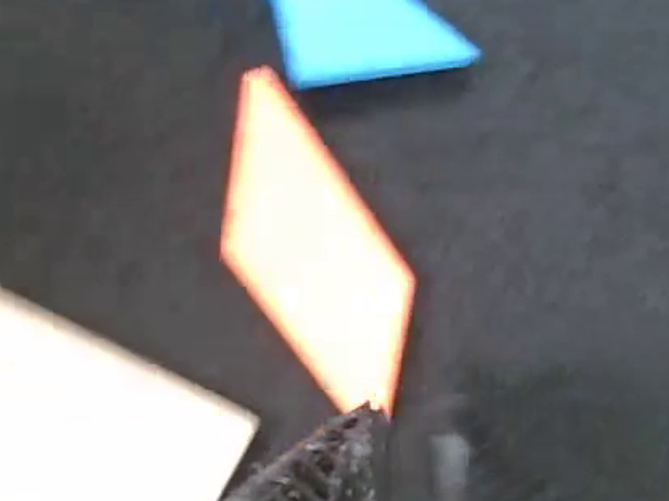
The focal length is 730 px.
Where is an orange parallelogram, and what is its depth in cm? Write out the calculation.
Position in the image: (315, 258)
Opposite edges: (232, 142), (399, 381)
Span in the image = √((399 - 232)² + (381 - 142)²) = 292 px
Real span ≈ 6.0 cm
Distance = focal length · real span / span in the image = 730 · 6.0 / 292 = 15.0 cm
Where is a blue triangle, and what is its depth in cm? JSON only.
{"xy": [352, 18], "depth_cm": 14.1}
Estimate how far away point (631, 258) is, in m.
0.164
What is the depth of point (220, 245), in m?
0.148
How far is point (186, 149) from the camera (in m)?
0.144
